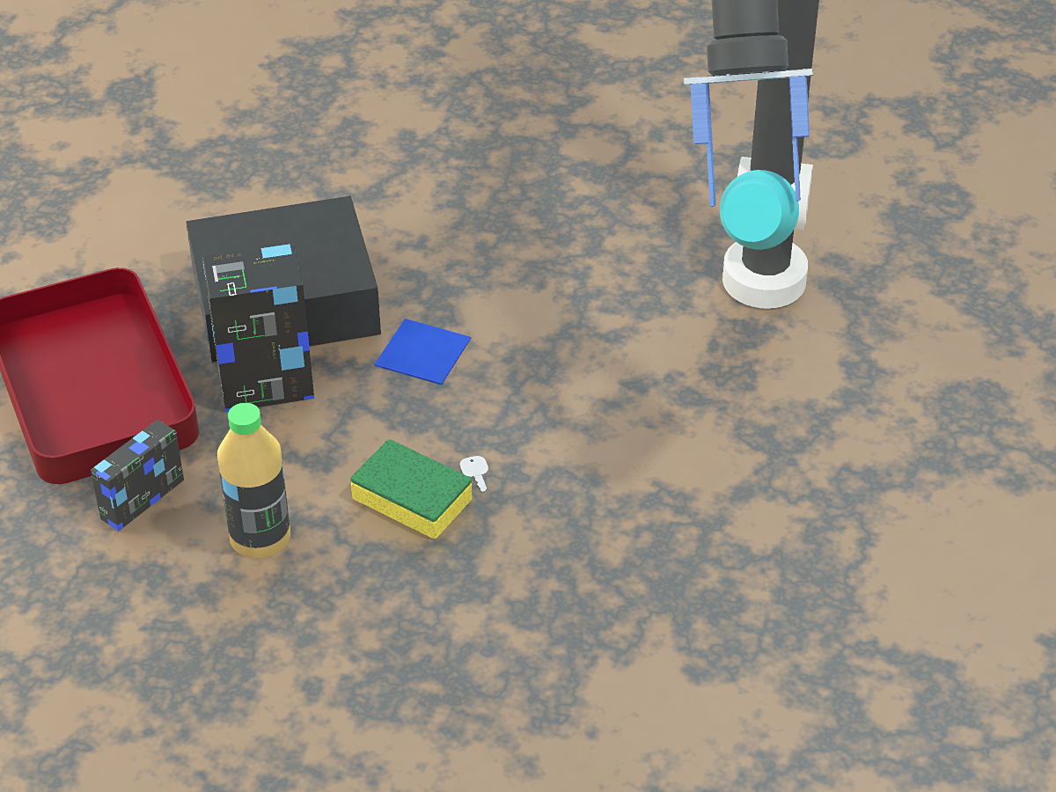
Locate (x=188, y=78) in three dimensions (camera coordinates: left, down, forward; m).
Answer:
(0.427, -0.399, 2.698)

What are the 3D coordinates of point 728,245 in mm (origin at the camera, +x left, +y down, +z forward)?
(-230, -172, 2464)

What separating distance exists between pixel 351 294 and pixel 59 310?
0.340 meters

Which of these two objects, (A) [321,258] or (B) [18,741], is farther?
(A) [321,258]

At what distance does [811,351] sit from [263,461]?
64.3cm

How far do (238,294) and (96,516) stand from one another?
26.6cm

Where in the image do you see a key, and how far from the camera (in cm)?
[475,470], 220.4 cm

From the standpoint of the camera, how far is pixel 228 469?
2.044m

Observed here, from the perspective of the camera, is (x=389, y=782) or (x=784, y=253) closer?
(x=389, y=782)

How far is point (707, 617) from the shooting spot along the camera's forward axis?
206.8cm

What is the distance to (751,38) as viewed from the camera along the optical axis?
188.8cm

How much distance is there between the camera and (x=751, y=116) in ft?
8.660

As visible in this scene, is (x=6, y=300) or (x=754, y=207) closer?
(x=754, y=207)

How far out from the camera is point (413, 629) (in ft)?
6.751

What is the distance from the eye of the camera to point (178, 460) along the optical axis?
7.136 ft

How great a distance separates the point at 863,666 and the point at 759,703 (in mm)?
111

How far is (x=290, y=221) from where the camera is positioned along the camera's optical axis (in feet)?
7.833

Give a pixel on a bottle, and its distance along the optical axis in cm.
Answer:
(253, 485), 205.1 cm

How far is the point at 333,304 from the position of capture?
231.0 centimetres
